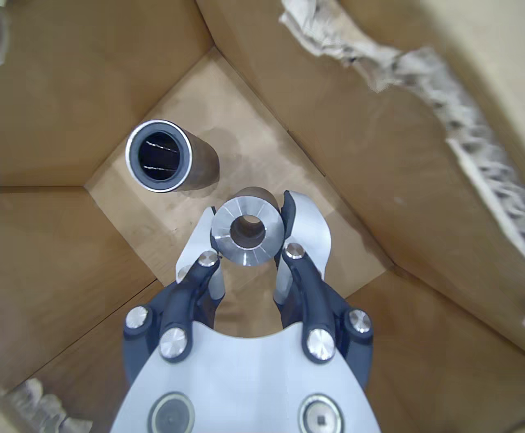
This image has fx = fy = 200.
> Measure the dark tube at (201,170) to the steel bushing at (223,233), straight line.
The distance is about 7.8 centimetres.
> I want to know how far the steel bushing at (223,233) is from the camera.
Maybe 9.8 centimetres.
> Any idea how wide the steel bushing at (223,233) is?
Around 3.6 centimetres across.
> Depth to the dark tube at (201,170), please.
15.6 centimetres or so.
